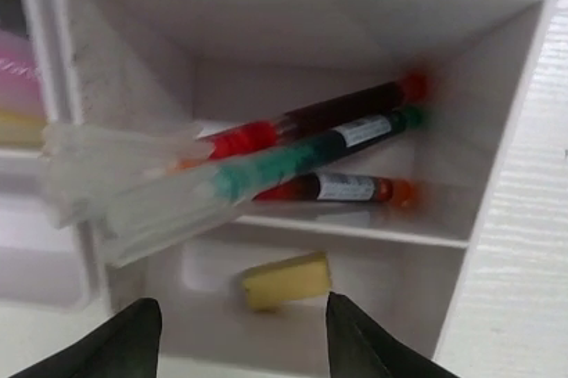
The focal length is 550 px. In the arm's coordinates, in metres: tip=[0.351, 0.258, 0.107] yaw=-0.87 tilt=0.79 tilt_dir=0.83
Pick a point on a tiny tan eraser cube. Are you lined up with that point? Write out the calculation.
Tiny tan eraser cube: at (276, 283)
Where the gripper would land if lowered vertically: (271, 269)
Error right in the picture ≈ 0.003 m
Error up in the picture ≈ -0.005 m
Picture right, in the arm's axes = (cos(yaw), sin(yaw)) = (cos(-0.87), sin(-0.87)) = (0.645, -0.764)
Picture up, in the arm's axes = (-sin(yaw), cos(yaw)) = (0.764, 0.645)
Move = error right × picture right + error up × picture up = 0.003 × (0.645, -0.764) + (-0.005) × (0.764, 0.645) = (-0.002, -0.006) m
Goal = tip + move = (0.351, 0.258) + (-0.002, -0.006) = (0.349, 0.252) m
Distance to move = √((-0.002)² + (-0.006)²) = 0.006 m
Lined up (within 0.02 m)? 0.006 < 0.02, so yes
